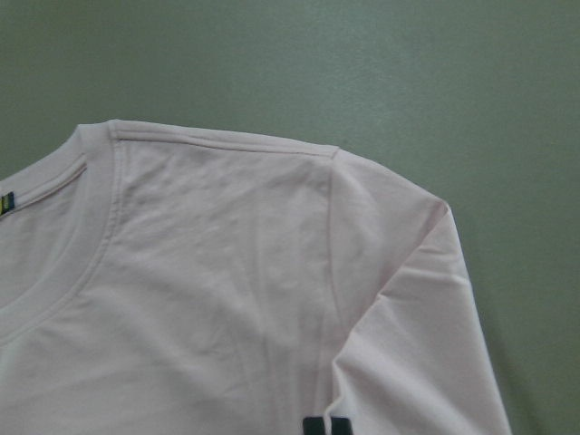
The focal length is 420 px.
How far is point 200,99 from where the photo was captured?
25.0 cm

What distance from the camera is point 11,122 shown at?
0.858 ft

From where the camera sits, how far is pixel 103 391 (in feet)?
0.701

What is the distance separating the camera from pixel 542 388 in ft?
0.630

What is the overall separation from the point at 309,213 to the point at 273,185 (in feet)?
0.085

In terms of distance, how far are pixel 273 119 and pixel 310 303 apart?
0.348 feet

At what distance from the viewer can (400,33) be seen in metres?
0.245

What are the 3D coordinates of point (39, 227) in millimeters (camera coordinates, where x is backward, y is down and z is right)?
(-241, 6, -145)

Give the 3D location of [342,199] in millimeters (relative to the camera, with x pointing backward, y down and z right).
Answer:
(-224, -9, 27)

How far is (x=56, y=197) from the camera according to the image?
0.244m

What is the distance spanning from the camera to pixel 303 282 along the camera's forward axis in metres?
0.216

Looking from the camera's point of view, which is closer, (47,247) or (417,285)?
(417,285)

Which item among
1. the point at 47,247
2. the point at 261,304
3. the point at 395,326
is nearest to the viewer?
the point at 395,326

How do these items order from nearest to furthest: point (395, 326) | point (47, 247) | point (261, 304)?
point (395, 326) < point (261, 304) < point (47, 247)

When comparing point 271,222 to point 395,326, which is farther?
point 271,222

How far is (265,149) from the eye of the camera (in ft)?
0.775

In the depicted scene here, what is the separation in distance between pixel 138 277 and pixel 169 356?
0.149 ft

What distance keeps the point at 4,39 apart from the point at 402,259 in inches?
11.49

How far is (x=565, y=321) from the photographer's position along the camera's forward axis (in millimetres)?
198

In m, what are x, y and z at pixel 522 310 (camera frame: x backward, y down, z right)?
(-0.201, 0.045, 0.111)

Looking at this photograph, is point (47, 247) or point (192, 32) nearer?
point (47, 247)

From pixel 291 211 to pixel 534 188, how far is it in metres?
0.126

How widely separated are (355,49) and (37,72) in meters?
0.202
